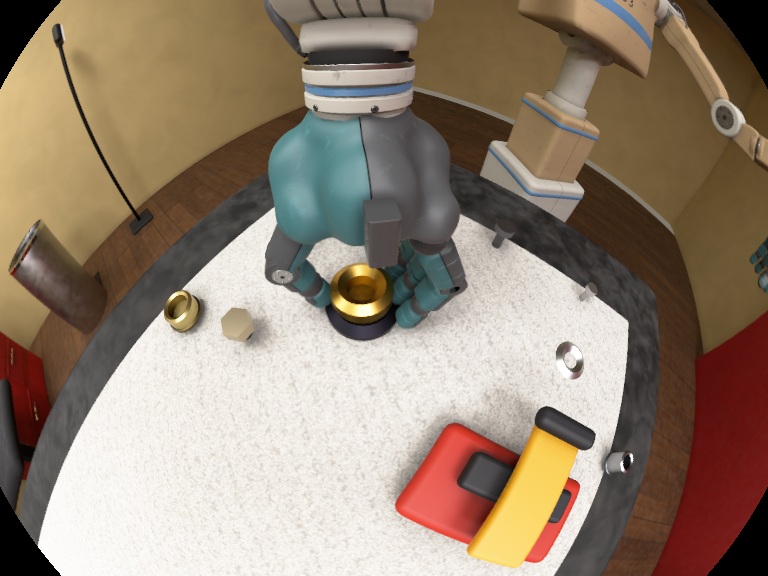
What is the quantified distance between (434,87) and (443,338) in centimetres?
419.4

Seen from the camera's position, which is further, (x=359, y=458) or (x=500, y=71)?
(x=500, y=71)

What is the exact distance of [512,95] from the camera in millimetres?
2528

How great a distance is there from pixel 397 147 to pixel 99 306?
6.411 ft

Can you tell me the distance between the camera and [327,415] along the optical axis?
0.224m

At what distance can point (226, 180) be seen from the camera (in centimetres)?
160.9

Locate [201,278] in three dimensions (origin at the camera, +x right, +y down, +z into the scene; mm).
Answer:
(-249, -13, 295)

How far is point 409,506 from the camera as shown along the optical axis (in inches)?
6.21

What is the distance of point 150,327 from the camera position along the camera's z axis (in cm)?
24.9

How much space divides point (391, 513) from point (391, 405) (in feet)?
0.358

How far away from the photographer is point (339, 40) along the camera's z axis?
0.263ft

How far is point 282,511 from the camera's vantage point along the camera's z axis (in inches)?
6.53

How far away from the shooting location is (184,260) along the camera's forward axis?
12.86 inches

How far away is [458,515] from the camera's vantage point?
15.2 centimetres

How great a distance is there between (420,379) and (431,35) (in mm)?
4263

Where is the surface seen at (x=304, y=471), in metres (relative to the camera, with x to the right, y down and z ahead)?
(-0.073, 0.170, 0.192)

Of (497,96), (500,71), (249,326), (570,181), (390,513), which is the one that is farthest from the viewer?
(497,96)

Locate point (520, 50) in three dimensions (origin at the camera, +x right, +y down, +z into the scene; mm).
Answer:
(1714, -2982, 1968)

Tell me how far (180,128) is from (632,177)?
16.994 ft

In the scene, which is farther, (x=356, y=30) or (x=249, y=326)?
(x=249, y=326)

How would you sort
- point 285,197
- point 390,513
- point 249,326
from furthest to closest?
point 249,326, point 390,513, point 285,197

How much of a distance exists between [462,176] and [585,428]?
1.543ft

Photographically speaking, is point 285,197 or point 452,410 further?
point 452,410
